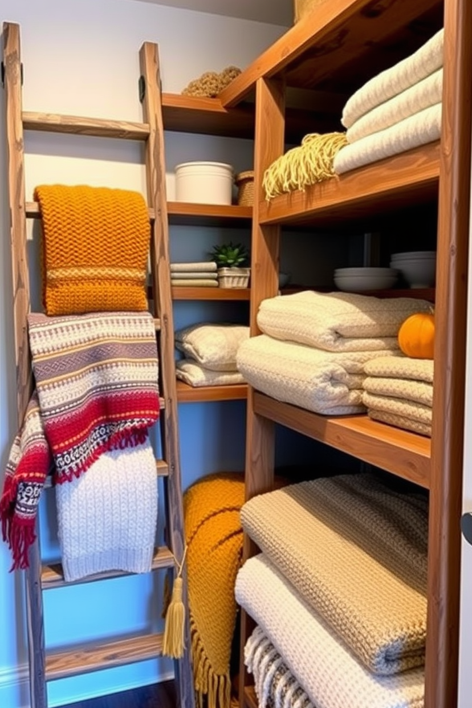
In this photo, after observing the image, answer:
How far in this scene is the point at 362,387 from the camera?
136 centimetres

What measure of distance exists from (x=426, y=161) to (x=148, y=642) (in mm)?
1566

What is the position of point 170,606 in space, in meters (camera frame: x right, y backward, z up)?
(-0.20, -1.85, -0.75)

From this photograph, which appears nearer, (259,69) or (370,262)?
(259,69)

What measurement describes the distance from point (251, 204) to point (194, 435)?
813 mm

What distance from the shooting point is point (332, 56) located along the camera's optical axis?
1.55m

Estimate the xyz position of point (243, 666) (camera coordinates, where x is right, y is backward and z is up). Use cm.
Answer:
(2, -181, -91)

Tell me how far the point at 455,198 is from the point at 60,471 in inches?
46.9

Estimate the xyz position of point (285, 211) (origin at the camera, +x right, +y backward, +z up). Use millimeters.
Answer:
(126, -1564, 360)

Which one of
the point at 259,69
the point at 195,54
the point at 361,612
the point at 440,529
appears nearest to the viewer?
the point at 440,529

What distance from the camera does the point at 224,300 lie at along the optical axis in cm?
209

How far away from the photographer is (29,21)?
1845 mm

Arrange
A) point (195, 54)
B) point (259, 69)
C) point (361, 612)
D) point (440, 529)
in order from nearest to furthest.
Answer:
point (440, 529) → point (361, 612) → point (259, 69) → point (195, 54)

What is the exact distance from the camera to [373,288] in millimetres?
1647

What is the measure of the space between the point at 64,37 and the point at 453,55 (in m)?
1.37

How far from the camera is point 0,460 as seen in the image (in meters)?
1.91

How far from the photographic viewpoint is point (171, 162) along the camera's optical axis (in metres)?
2.08

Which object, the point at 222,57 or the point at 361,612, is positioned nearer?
the point at 361,612

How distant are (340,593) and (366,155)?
0.87 meters

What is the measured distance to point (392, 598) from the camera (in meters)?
1.20

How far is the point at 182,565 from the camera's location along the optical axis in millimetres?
1857

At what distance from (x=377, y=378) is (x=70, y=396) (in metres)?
0.81

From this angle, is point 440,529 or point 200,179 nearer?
point 440,529
